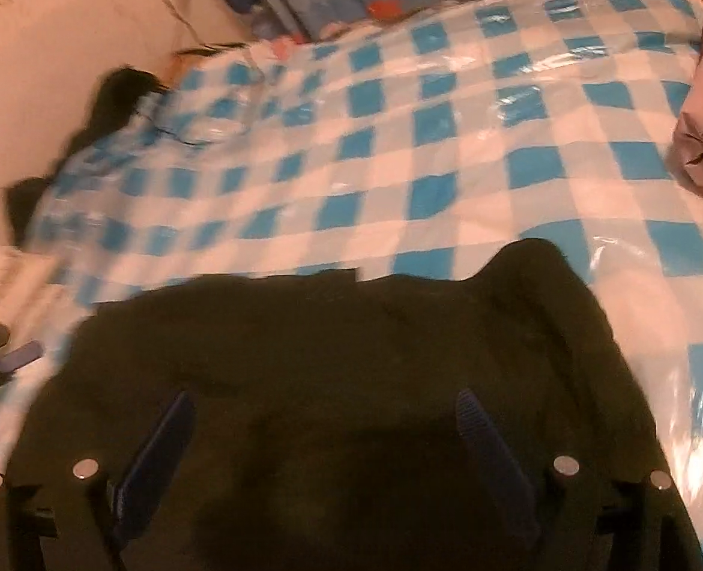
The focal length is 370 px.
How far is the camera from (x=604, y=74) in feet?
1.029

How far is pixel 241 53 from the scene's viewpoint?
667 millimetres

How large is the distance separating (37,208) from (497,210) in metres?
0.835

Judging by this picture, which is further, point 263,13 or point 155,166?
point 263,13

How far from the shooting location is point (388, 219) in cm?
38.1

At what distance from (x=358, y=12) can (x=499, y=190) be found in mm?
701

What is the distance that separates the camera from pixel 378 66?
20.14 inches

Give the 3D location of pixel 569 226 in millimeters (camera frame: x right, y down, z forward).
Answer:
(172, -47, 255)

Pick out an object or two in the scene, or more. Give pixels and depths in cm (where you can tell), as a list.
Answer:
- cable [189,142]
- checked cover [444,131]: 40.4 cm

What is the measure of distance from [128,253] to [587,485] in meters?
0.674

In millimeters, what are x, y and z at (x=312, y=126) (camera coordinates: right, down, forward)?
(-57, -246, 537)

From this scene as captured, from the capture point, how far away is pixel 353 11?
28.12 inches

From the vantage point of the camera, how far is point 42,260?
1.673ft

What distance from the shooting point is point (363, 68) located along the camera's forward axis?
0.525m

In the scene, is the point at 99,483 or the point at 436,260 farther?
the point at 436,260

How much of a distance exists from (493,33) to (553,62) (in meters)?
0.125

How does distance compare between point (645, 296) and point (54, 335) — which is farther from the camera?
point (54, 335)

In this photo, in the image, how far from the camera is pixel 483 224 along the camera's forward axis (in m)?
0.308
